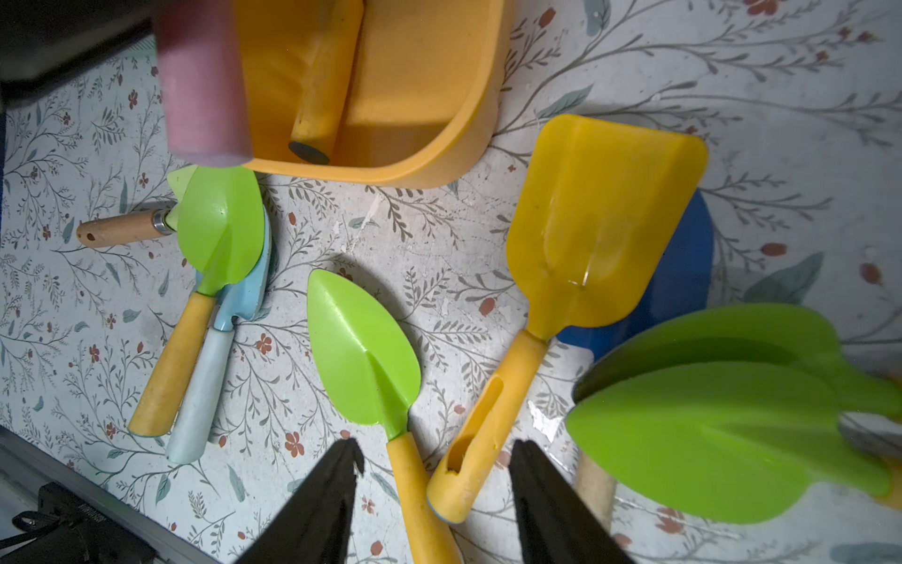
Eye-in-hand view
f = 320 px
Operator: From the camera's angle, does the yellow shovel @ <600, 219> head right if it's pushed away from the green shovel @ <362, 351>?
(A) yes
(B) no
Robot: A
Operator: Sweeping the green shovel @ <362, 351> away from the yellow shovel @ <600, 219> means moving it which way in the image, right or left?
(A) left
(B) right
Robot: A
